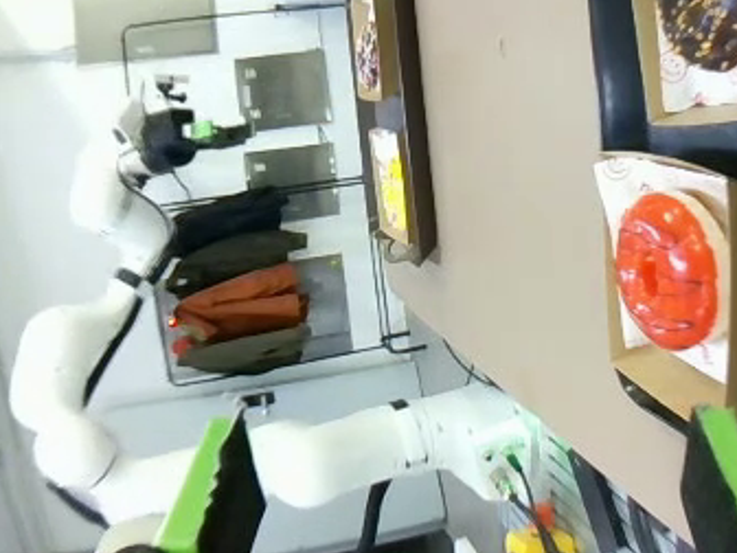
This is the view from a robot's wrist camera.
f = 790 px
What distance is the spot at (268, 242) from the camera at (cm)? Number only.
444.6
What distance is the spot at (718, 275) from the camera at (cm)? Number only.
38.0
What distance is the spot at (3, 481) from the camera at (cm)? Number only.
429.5
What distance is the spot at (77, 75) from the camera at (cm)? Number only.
416.7
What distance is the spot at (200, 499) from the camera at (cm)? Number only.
12.3
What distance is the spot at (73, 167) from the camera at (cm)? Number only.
427.1
